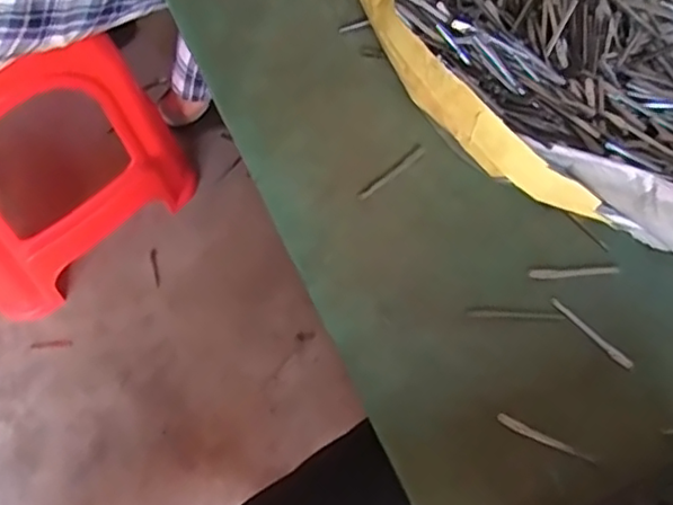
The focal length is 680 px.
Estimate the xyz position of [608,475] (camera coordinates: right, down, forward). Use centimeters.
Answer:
(17.2, 14.1, 42.8)

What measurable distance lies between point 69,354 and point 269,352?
32.2 cm

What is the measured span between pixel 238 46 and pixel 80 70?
344 mm

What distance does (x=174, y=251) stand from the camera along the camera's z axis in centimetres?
114.8

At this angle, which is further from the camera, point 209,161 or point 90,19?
point 209,161

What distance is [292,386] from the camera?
1.060 m

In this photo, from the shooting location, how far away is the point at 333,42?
593 mm

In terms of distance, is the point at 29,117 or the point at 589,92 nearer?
the point at 589,92

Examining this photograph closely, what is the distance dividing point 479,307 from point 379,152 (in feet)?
0.485

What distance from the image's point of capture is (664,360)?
18.48 inches

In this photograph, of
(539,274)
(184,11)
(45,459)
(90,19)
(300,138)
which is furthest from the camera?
(45,459)

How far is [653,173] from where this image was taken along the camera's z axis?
1.607 ft

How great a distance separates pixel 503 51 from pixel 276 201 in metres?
0.214

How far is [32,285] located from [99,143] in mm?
299

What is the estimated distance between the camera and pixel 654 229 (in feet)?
1.533

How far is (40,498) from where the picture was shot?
0.989 metres

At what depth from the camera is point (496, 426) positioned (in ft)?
1.465

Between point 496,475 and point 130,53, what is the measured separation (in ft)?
3.810

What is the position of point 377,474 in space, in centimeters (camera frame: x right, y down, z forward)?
(3.3, 18.1, 55.4)

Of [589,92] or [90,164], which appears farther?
[90,164]

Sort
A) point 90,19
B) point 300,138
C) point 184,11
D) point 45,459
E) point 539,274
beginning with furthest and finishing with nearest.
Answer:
point 45,459, point 90,19, point 184,11, point 300,138, point 539,274

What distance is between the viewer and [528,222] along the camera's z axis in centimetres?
50.9

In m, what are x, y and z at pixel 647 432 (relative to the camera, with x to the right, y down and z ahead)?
(0.204, 0.118, 0.444)
